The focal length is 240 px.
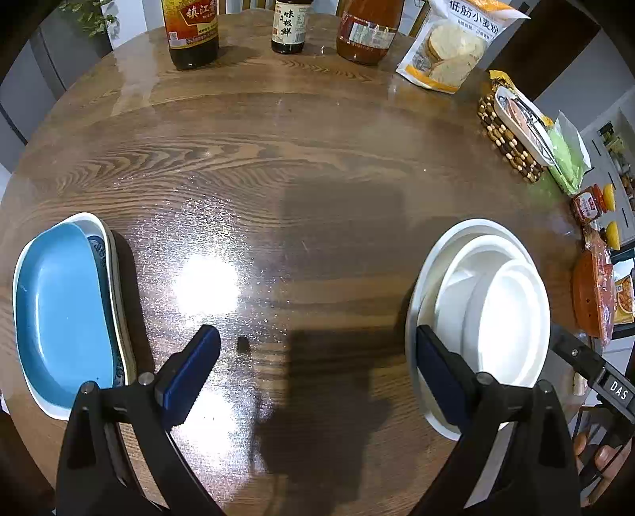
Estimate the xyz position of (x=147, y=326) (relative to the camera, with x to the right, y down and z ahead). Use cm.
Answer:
(-11.6, 4.5, 13.1)

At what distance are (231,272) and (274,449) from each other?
0.125 m

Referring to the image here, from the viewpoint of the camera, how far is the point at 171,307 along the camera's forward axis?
0.138 meters

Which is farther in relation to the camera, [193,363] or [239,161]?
[239,161]

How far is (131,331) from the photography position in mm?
127

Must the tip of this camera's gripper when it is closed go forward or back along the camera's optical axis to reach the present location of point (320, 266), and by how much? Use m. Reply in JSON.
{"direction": "forward", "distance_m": 0.034}

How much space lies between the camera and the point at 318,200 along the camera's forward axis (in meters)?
0.177

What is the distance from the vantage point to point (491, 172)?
0.777 feet

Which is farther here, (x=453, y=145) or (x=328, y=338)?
(x=453, y=145)

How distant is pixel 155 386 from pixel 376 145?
0.234 meters

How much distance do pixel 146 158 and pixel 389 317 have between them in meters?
0.239

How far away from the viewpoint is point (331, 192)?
0.181 m

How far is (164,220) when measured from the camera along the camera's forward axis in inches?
5.97

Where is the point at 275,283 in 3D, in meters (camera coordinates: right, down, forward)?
(-0.028, 0.015, 0.156)

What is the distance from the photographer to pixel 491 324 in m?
0.112

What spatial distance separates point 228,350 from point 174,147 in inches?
6.80

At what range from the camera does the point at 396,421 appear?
0.470 ft

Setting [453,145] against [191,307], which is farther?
[453,145]

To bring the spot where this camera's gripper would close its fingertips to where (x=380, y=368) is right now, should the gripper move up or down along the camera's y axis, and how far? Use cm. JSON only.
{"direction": "down", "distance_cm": 4.0}

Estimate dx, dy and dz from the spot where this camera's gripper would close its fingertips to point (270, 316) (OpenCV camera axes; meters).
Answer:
(-0.031, 0.001, 0.019)

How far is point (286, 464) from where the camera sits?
12.2 centimetres

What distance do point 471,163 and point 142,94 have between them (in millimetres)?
402

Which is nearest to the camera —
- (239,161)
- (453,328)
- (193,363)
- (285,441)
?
(193,363)

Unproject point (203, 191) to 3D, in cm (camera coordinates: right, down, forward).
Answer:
(-8.6, -5.1, 16.3)

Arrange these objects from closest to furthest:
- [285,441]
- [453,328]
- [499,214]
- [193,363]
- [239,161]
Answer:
[193,363] → [453,328] → [285,441] → [239,161] → [499,214]

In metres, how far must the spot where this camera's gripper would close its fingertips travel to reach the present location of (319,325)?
0.024

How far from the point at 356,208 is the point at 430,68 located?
0.810ft
